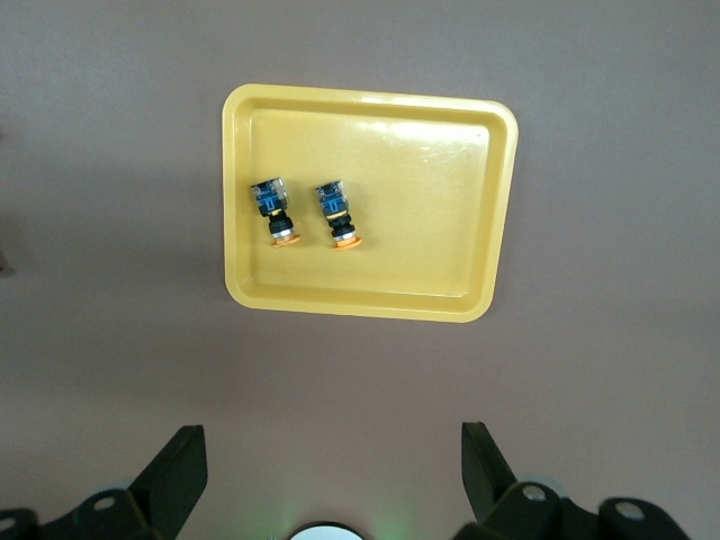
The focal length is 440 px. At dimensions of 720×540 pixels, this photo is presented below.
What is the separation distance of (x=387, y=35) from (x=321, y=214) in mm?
216

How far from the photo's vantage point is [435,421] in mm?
619

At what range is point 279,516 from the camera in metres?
0.67

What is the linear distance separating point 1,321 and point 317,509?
526mm

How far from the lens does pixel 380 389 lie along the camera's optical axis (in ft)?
1.99

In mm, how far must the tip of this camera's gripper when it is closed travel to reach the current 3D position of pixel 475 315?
413

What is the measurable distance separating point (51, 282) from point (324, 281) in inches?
14.40

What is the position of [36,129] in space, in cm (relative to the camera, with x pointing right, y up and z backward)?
(-39.3, 17.1, -52.0)

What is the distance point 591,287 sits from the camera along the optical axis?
1.831 feet

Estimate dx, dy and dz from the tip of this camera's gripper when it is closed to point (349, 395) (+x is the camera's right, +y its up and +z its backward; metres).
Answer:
(-0.008, -0.114, -0.447)

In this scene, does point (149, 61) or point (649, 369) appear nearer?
point (149, 61)

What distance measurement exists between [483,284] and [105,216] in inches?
19.05

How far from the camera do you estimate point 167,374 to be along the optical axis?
609mm

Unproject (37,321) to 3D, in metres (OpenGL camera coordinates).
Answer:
(-0.445, -0.068, -0.591)

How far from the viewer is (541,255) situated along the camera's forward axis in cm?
54.8

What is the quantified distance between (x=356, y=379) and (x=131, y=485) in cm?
50.1

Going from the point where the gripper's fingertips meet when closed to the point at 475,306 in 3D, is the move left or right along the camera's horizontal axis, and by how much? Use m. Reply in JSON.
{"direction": "right", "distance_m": 0.152}

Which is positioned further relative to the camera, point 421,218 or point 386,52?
point 421,218

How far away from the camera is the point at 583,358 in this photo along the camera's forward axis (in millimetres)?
586

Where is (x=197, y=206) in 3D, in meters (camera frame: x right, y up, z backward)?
(-0.206, 0.082, -0.542)

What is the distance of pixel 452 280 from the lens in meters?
0.56

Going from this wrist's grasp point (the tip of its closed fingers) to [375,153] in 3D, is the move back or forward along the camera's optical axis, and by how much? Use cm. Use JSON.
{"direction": "forward", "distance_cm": 35.5}

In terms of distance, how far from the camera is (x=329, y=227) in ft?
1.79

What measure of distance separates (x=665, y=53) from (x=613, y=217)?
0.19 metres

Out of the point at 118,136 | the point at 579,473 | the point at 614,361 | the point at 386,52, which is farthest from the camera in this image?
the point at 579,473

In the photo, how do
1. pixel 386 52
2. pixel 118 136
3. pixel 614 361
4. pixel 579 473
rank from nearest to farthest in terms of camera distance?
pixel 386 52 < pixel 118 136 < pixel 614 361 < pixel 579 473

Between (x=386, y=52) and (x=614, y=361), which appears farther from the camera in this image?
(x=614, y=361)
